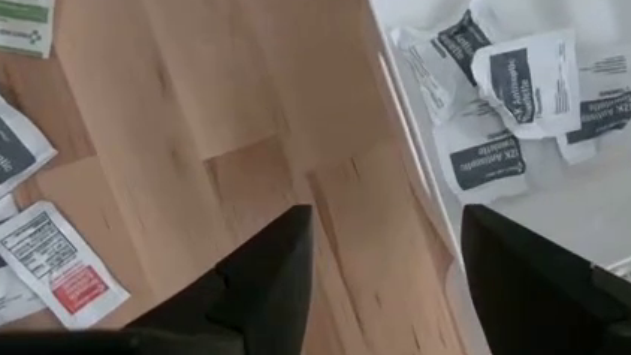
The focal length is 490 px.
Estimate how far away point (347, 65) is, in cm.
23.0
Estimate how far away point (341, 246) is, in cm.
23.8
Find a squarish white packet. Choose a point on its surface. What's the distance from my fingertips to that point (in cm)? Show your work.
Where the fingertips would meet: pixel (397, 225), depth ≈ 10.9 cm
Squarish white packet: pixel (524, 69), depth ≈ 22.6 cm
Ahead = object depth - fingertip depth = 22.6 - 10.9 = 11.7 cm
Right of the fingertips ≈ 7.0 cm
Down from the fingertips ≈ -5.2 cm
Total distance = √(ahead² + right² + down²) = √(11.7² + 7.0² + (-5.2)²) = 14.6 cm
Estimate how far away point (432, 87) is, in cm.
23.1
